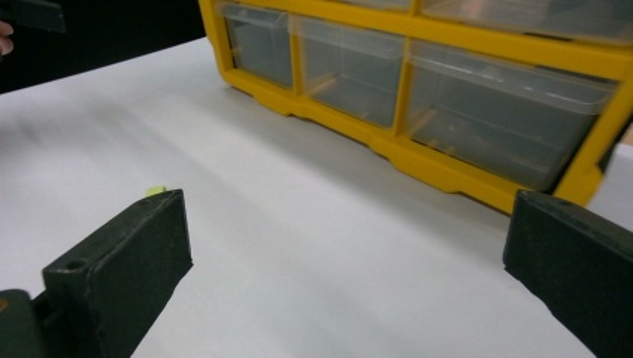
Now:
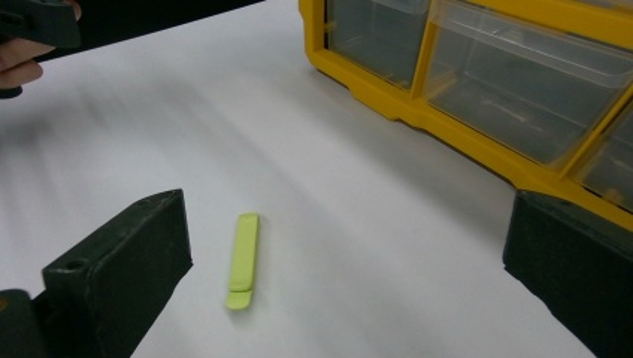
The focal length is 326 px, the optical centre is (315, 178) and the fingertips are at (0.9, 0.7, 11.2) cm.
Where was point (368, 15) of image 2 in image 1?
[269, 41]
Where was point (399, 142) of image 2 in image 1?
[290, 130]
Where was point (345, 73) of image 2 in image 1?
[250, 85]
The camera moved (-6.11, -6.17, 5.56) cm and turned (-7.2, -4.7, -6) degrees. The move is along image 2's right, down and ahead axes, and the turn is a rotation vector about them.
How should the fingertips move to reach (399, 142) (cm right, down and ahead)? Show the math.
In image 1: (290, 130)
Lens distortion: small
Corrected for the turn = (290, 130) rotated by (7.2, 4.7, 6) degrees = (324, 86)
Parallax in x = 324 − 399 = -75 px
Pixels from centre = 324 − 315 = 9 px
Depth = (focal length × move right − pixels from centre × move ahead) / parallax = (326 × (-6.11) − 9 × 5.56) / (-75) = (-1991.86 − 50.04) / (-75) = -2041.9 / (-75) = 27.2 cm
Right of the camera = (x − centre x) × depth / focal length = (399 − 315) × 27.2 / 326 = 7.0 cm
Down from the camera = (y − centre y) × depth / focal length = (142 − 178) × 27.2 / 326 = -3.0 cm
Offset = (right, down, depth) − fingertips = (7.0, -3.0, 27.2) − (0.9, 0.7, 11.2) = (6.1, -3.7, 16.0) cm
Between the fingers? no
